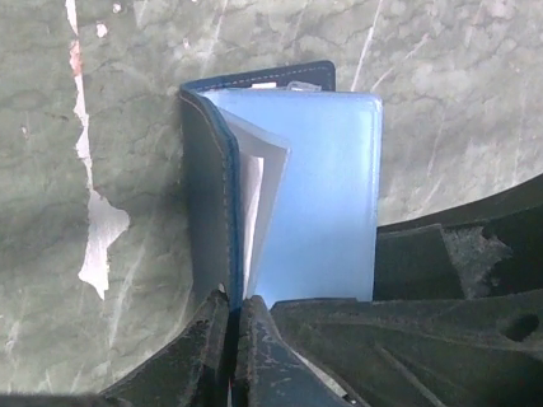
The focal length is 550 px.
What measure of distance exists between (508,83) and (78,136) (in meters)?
0.264

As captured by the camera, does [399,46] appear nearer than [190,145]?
No

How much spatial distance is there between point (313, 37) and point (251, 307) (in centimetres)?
14.2

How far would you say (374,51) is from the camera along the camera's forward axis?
10.13 inches

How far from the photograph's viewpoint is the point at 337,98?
0.172m

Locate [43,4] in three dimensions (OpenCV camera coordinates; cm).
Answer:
(-6.7, -5.9, 16.4)

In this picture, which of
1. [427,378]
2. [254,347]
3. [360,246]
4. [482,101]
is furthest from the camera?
[482,101]

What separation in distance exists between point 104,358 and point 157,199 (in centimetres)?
6.4

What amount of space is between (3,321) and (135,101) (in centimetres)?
8.6

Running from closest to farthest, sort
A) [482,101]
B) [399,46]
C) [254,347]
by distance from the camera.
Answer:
[254,347], [399,46], [482,101]

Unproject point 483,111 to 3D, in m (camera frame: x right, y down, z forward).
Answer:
(0.125, -0.054, 0.327)

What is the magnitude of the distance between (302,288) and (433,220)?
0.049 metres

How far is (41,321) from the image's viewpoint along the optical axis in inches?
7.28

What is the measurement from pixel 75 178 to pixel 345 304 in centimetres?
9.7

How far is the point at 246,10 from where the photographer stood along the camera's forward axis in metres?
0.209

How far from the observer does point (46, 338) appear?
188 mm

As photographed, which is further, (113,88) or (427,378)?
(113,88)

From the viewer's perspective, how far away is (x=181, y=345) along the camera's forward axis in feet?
0.330

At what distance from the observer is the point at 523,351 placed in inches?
5.04

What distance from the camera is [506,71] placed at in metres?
0.332

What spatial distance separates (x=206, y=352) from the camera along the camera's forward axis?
0.315ft

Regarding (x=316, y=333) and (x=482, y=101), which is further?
(x=482, y=101)

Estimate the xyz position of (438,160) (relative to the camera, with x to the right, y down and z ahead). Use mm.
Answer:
(93, -23, 309)
